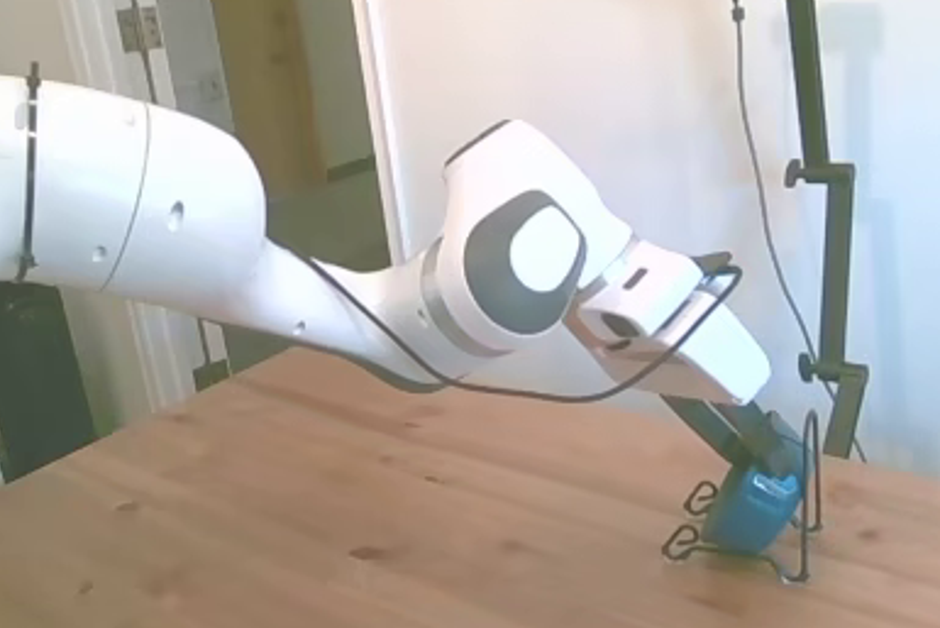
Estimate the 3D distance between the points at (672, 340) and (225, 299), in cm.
29.8
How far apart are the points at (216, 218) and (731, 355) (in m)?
0.357
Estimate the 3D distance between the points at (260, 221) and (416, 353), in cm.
18.3
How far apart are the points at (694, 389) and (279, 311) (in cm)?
30.5
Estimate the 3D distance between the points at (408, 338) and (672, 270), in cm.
18.9
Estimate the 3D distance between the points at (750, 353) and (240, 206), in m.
0.359
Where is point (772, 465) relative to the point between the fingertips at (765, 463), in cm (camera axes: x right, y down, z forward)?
-0.9, -0.8, -4.3
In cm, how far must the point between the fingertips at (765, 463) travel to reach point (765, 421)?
6.6
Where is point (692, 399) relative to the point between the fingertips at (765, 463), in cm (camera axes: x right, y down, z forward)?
-5.3, -4.7, 2.1
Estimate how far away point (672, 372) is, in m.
0.705
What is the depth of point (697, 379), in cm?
67.7
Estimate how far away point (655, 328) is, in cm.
65.0
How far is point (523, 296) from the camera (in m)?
0.611
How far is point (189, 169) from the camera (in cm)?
49.7
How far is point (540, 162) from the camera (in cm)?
68.4
